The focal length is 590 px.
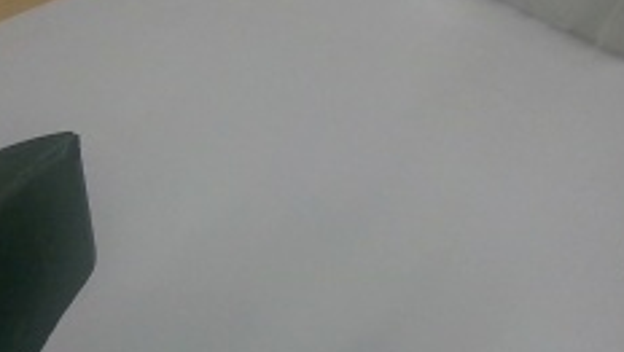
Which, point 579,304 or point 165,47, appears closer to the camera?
point 579,304

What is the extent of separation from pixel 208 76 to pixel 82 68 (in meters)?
0.07

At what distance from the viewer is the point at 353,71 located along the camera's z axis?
14.30 inches

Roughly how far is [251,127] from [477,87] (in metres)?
0.14

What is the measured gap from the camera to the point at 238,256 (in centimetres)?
26.6

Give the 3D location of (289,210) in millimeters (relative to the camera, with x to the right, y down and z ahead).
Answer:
(-11, 17, 285)

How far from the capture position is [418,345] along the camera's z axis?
9.56 inches

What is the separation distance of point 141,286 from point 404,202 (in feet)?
0.43

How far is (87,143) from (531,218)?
0.23 m

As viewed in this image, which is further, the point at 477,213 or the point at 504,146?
the point at 504,146

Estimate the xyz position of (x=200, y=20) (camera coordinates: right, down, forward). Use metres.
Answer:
(-0.073, -0.103, 0.386)

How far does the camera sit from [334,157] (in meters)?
0.31

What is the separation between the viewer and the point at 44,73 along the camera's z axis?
1.107ft

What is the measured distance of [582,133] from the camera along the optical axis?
343mm

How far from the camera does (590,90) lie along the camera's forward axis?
1.221 ft

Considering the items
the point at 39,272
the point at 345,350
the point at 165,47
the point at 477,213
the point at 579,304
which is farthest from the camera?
the point at 165,47

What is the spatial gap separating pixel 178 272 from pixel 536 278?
6.46 inches

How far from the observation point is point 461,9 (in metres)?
0.42

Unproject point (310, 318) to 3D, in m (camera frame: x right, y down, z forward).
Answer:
(0.000, 0.060, 0.247)

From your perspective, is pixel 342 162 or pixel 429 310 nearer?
pixel 429 310

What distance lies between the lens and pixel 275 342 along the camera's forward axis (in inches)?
9.41

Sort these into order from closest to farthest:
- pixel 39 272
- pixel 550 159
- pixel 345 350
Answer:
pixel 39 272 < pixel 345 350 < pixel 550 159

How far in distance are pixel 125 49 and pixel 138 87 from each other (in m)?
0.04
